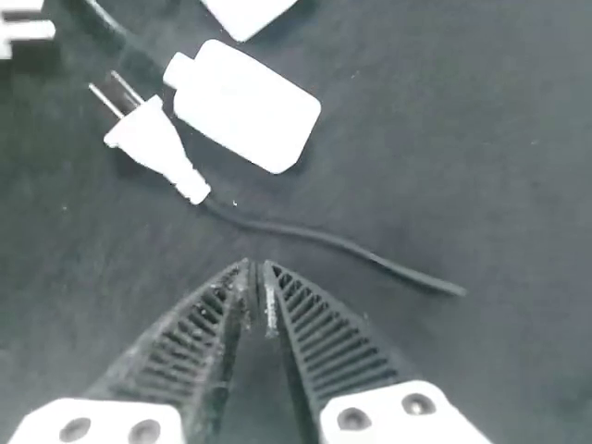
So how far is the surface at (385,402) from the surface at (123,276)? (Unit: millimetres) Answer: 105 millimetres
Determine the distance from the surface at (122,313) to the surface at (213,302). (Unit: millimetres) Answer: 55 millimetres
Under 500 millimetres from the camera, the surface at (313,92)? Answer: Yes
Guess how far the surface at (213,302) is from the lens. (Unit: millimetres) Answer: 108 millimetres
The surface at (385,402) is it farther from camera than the surface at (122,313)? Answer: No
the depth at the surface at (498,87)? (Unit: millimetres) Answer: 217 millimetres
Range to the surface at (143,133)? (Unit: millimetres) Answer: 145 millimetres
